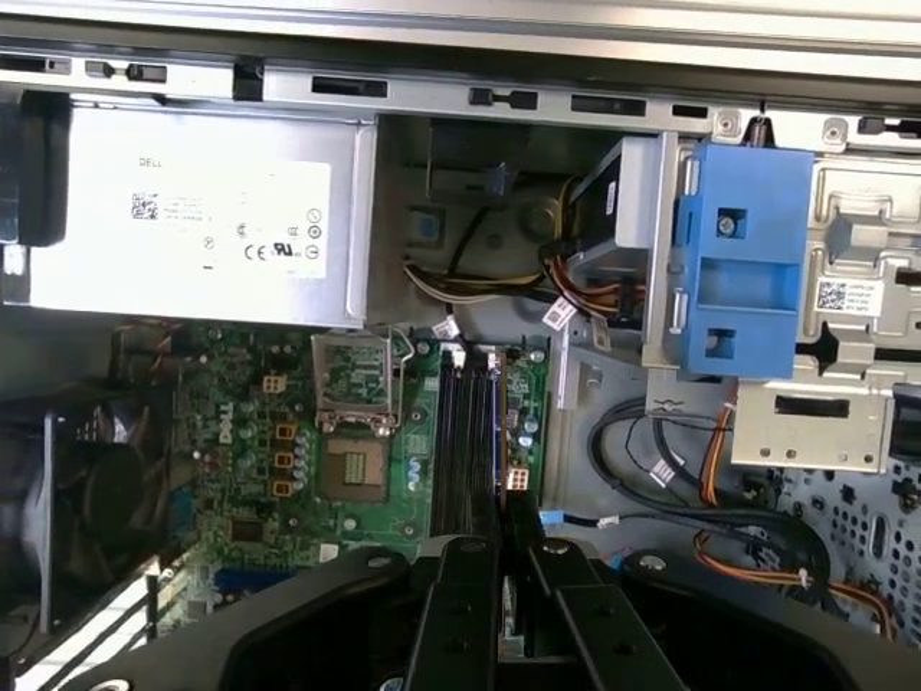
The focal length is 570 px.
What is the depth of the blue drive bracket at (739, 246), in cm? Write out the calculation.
Real span: about 8.1 cm
Endpoints: (727, 375), (749, 148)
Apparent span = sqrt((749 - 727)^2 + (375 - 148)^2) = 228 px
Distance from the camera = focal length * real span / apparent span = 570 * 8.1 / 228 = 20.2 cm
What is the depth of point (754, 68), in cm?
19.3
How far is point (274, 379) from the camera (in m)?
0.35
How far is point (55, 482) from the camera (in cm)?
22.2
